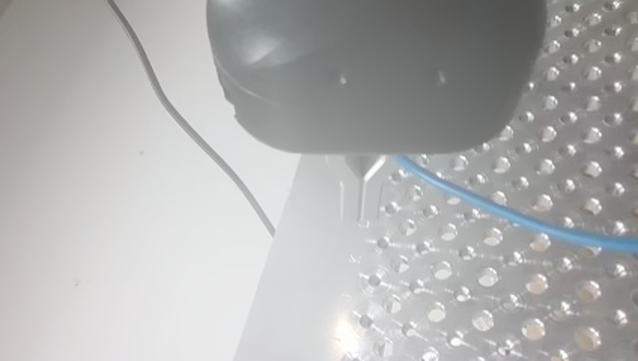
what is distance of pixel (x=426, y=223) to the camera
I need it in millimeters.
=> 232
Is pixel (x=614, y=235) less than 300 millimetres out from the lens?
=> Yes
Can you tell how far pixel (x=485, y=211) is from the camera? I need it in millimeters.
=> 223
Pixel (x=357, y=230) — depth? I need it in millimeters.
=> 241
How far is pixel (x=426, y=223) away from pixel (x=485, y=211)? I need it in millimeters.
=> 29
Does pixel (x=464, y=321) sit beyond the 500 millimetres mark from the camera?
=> No
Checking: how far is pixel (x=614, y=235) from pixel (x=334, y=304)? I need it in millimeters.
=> 130
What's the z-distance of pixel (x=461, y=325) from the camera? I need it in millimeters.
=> 202
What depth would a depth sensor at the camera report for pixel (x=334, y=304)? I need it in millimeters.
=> 225
